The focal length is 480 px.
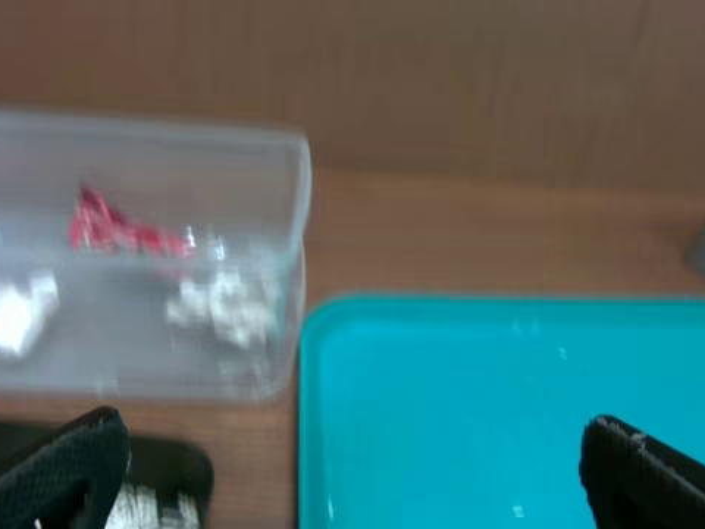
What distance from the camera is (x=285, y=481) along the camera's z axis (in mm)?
259

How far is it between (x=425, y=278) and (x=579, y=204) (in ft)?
0.91

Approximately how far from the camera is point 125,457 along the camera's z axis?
0.10 meters

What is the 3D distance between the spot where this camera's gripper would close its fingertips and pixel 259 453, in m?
0.20

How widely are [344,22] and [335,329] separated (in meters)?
0.35

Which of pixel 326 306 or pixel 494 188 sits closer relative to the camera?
pixel 326 306

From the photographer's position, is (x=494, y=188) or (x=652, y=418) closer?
(x=652, y=418)

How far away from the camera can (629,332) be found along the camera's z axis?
383 mm

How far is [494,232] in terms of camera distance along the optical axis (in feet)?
1.66

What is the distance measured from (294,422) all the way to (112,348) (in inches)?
5.40

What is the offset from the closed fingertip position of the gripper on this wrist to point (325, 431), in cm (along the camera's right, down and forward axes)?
(-1.6, 6.5, 18.8)

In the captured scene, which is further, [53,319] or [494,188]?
[494,188]

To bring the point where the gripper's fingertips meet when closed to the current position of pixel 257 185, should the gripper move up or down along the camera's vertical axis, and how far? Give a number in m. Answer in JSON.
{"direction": "up", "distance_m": 0.100}

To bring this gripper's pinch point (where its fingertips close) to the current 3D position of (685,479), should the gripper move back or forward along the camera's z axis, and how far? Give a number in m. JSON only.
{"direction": "back", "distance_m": 0.028}

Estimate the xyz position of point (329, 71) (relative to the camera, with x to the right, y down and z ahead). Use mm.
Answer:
(-26, -220, 545)

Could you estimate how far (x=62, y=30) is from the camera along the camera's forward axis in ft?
1.70

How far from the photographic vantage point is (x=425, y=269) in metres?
0.44

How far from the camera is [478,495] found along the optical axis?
0.845 ft

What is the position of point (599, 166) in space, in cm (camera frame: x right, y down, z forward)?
(32.5, -12.8, 62.0)

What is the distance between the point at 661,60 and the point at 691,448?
1.496ft

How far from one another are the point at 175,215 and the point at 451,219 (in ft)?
0.92

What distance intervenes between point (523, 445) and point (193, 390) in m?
0.21

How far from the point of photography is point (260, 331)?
30.3cm

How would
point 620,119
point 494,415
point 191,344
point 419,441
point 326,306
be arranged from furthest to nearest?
point 620,119, point 326,306, point 191,344, point 494,415, point 419,441

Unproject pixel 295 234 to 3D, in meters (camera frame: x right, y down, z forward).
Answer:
(-0.032, -0.017, 0.268)

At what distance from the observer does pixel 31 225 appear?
0.42 metres

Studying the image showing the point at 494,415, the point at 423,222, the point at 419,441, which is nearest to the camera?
the point at 419,441
